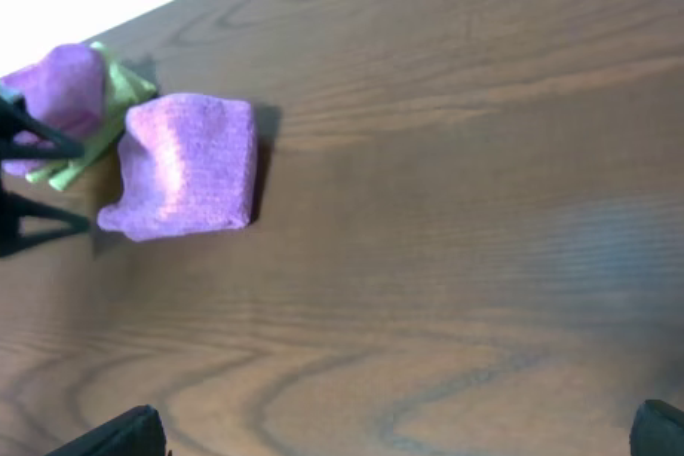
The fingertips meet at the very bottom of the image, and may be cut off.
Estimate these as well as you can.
The gripper's remaining advance to be level with the cloth @ <187, 146> is 0.335 m.
To grasp the cloth @ <187, 146>, the jaws have to slide left.
